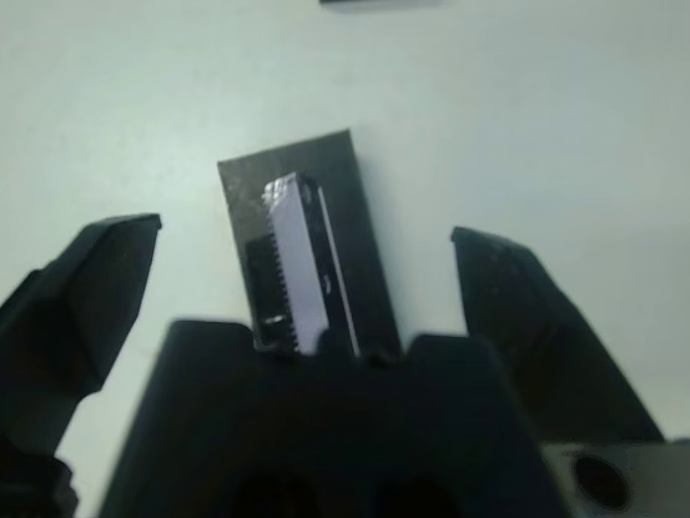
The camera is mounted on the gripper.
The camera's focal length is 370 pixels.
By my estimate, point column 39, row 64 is 17.7 centimeters from the camera.
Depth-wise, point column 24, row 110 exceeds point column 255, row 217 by 3.0 centimeters.
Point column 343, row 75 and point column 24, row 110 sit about 17.0 centimeters from each other.
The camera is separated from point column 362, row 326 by 14.5 centimeters.
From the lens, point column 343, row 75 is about 17.4 centimeters away.
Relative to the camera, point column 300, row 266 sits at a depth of 14.5 centimeters.
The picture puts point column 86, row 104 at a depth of 17.7 centimeters.
